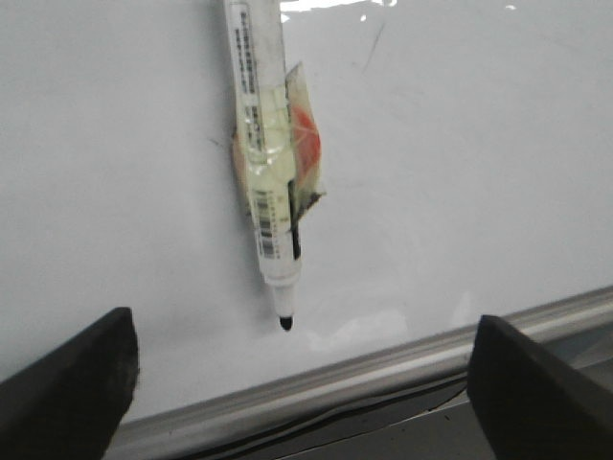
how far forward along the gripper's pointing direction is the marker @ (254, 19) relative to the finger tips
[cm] 3.9 centimeters
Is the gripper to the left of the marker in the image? No
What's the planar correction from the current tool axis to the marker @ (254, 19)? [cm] Left 1.3 centimeters; up 7.5 centimeters
